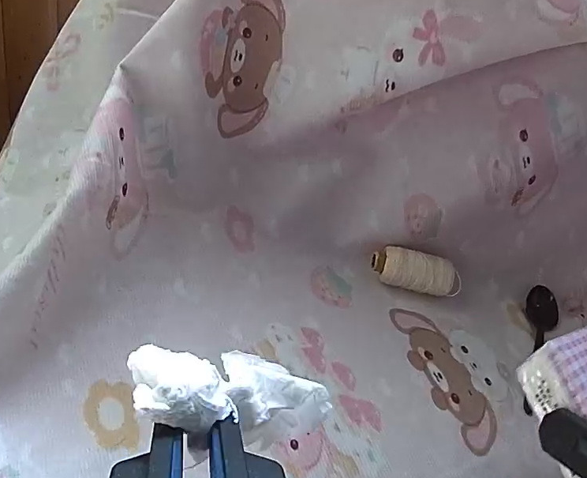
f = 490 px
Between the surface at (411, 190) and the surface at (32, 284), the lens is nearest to the surface at (32, 284).
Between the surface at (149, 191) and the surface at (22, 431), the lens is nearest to the surface at (22, 431).
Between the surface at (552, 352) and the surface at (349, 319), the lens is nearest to the surface at (552, 352).
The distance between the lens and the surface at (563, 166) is 10.7 inches.
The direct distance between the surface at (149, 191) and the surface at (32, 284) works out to 3.7 inches.
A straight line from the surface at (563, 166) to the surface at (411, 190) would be 4.1 inches long.
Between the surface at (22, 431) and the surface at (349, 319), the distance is 7.0 inches.
